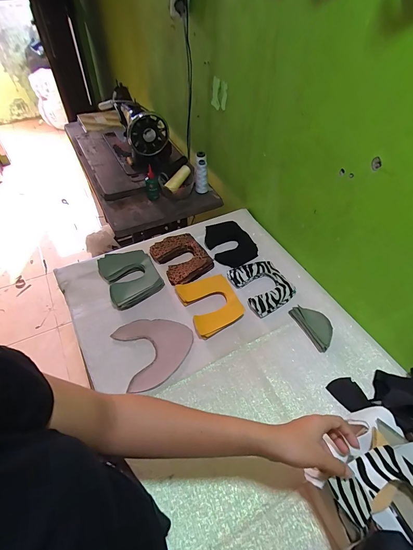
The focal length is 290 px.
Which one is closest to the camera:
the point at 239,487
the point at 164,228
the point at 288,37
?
the point at 239,487

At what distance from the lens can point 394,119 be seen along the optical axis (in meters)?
0.492

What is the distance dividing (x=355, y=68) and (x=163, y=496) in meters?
0.812

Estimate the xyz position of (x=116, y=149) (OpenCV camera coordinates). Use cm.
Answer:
(-37.7, -52.8, 122.2)

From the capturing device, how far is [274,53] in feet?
2.255

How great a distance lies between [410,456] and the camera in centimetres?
42.1

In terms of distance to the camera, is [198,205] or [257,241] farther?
[198,205]

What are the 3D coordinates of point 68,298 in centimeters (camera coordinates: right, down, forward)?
(-35.3, 6.1, 74.6)

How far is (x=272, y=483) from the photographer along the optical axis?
48.9cm

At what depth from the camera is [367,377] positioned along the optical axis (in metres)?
0.608

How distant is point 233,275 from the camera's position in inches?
30.53

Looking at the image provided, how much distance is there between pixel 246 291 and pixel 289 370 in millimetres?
215

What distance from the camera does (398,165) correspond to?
0.506 metres

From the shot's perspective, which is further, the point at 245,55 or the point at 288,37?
the point at 245,55

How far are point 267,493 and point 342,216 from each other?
55.7 cm

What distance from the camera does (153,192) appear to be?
1.005m

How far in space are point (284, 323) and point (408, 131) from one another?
436mm

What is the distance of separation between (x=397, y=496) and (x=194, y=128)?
121.5 centimetres

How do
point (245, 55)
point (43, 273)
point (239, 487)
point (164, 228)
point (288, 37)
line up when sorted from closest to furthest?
point (239, 487) → point (288, 37) → point (245, 55) → point (164, 228) → point (43, 273)

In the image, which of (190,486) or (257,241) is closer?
(190,486)

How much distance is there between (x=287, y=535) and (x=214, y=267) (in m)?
0.574

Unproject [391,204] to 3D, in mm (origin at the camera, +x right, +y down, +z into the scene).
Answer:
(343, -131, 539)

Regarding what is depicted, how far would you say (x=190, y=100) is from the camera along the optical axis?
3.565 ft
